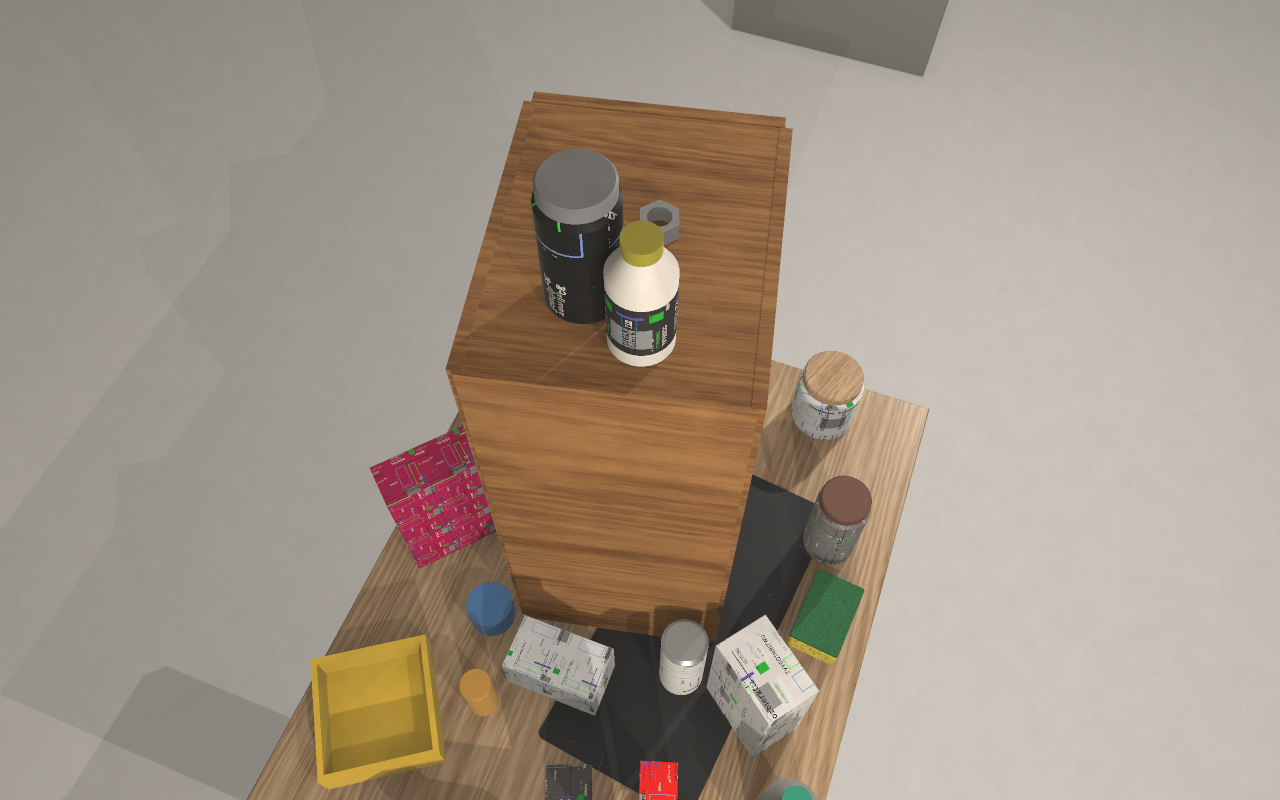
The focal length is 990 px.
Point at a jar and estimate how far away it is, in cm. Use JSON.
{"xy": [837, 519], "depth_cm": 117.0}
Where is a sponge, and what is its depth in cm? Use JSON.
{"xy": [825, 617], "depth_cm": 121.3}
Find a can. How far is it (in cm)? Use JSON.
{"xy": [683, 656], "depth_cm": 109.0}
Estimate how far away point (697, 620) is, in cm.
116.4
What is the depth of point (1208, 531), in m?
2.176
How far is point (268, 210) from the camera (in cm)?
264.5
